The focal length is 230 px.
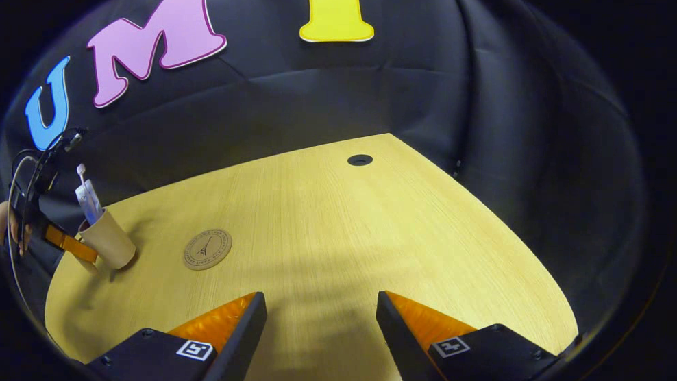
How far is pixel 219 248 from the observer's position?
11.15 inches

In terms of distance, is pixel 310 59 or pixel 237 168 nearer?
pixel 310 59

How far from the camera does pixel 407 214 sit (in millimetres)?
307

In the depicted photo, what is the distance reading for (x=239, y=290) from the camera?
0.216 m

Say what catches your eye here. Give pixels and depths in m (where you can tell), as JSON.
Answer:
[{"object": "cup", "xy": [109, 243]}, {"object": "coaster", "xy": [207, 249], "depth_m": 0.282}, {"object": "yellow wooden desktop", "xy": [358, 236], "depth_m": 0.281}]

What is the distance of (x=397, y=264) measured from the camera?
23.3 cm

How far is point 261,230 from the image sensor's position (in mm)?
312

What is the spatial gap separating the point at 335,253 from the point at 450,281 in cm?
14.2

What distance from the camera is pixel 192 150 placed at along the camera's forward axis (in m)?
0.472

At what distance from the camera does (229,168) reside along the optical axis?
1.761 ft

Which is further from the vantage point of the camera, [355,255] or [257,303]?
[355,255]

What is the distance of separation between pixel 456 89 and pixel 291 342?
0.681 metres

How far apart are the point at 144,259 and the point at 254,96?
17.58 inches

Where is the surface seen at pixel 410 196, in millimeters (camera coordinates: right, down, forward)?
(117, 10, 342)

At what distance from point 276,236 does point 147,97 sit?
470 mm

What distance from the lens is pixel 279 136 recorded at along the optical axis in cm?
52.5

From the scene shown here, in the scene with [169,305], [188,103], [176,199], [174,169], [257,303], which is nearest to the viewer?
[257,303]

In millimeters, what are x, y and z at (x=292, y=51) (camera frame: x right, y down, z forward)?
(-88, -344, 381)
